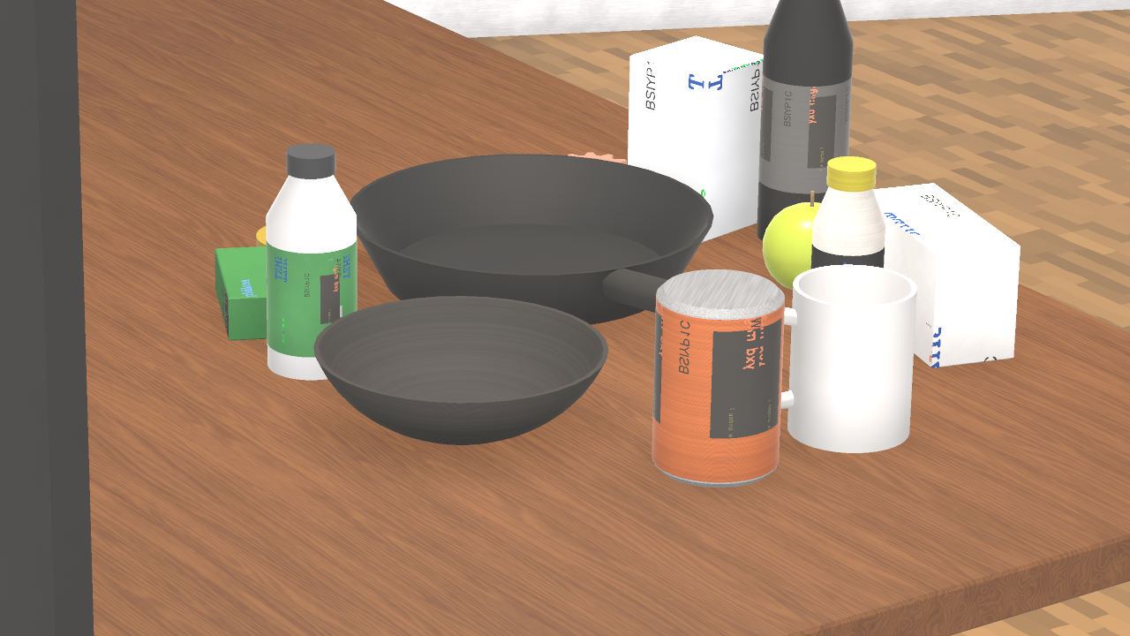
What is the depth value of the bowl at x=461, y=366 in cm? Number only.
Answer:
243
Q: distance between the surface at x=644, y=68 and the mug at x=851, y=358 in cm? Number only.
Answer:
42
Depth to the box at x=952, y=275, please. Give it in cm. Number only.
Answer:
245
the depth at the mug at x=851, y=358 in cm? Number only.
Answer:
232
